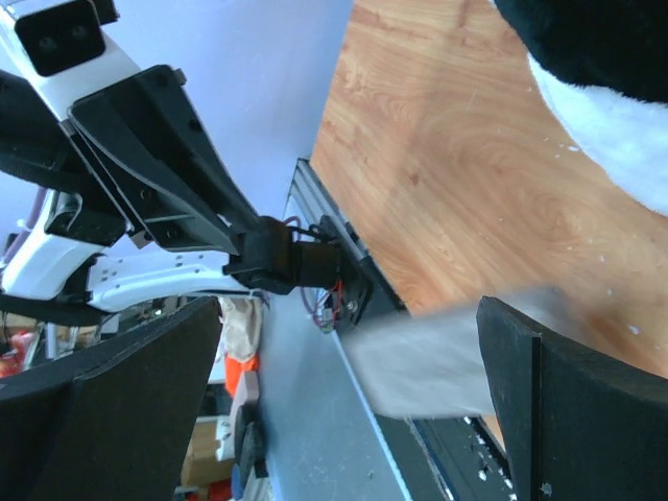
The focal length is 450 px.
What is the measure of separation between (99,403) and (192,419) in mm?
47

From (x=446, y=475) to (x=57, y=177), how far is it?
39.7 cm

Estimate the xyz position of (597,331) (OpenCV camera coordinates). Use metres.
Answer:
(0.163, 0.050, 0.265)

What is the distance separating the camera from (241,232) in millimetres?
266

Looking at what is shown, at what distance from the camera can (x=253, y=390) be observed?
36.86 inches

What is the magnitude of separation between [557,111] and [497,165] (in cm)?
15.1

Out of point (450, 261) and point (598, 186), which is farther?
point (450, 261)

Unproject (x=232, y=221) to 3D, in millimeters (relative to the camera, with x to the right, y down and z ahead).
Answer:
(-58, -17, 266)

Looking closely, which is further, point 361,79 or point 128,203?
point 361,79

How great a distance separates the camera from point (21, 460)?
67 millimetres

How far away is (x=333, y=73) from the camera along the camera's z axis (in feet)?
2.405

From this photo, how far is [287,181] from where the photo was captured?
872mm

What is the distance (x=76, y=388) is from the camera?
0.258 feet

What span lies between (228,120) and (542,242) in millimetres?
612

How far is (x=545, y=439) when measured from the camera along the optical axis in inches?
3.59

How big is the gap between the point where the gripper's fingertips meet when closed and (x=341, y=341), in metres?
0.463

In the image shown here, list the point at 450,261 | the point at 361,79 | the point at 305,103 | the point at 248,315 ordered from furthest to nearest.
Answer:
the point at 248,315, the point at 305,103, the point at 361,79, the point at 450,261

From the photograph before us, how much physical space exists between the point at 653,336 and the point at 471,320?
0.099 metres

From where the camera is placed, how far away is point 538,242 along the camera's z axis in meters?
0.315

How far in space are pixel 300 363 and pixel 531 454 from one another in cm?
66.7

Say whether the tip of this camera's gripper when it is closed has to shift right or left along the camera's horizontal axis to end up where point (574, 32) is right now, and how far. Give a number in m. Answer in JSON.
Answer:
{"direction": "right", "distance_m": 0.092}

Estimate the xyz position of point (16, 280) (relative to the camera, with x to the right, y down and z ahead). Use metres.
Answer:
(-0.340, 0.032, 0.502)

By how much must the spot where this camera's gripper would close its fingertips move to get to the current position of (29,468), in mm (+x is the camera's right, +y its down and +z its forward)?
(-49, 13, -81)

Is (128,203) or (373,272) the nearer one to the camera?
(128,203)

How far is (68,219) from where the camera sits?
401 millimetres

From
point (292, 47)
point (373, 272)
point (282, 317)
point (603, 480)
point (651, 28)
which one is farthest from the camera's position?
point (282, 317)

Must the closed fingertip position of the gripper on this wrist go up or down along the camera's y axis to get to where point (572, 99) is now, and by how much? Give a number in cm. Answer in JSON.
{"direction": "up", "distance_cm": 8.8}
